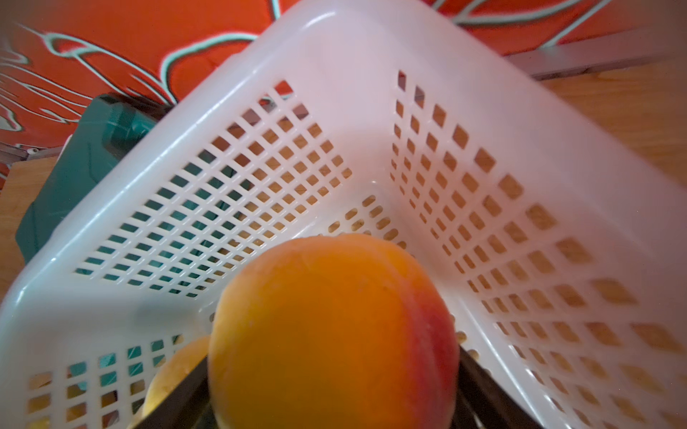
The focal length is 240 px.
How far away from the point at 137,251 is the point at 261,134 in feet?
0.418

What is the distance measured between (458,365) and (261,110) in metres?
0.154

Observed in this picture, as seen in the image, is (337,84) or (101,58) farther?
(101,58)

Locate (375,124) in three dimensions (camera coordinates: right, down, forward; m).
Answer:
(0.026, -0.056, 0.165)

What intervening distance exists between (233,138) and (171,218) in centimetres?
7.7

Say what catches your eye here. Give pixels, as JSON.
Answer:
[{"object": "orange peach", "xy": [327, 334]}]

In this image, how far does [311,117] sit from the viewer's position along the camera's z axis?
0.528 ft

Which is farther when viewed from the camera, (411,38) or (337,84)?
(337,84)

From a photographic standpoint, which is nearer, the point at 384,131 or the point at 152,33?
the point at 384,131

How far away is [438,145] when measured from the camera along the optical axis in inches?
4.75

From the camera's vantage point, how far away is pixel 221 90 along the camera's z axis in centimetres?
13.5

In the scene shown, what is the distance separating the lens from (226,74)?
0.134m

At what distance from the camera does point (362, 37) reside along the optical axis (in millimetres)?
123

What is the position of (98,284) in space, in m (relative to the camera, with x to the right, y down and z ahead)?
(-0.187, 0.054, 0.188)

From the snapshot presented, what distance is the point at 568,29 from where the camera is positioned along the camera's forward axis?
19.9 cm

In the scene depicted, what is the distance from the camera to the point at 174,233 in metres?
0.184

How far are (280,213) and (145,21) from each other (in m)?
0.181

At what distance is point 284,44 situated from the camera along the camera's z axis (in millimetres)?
128
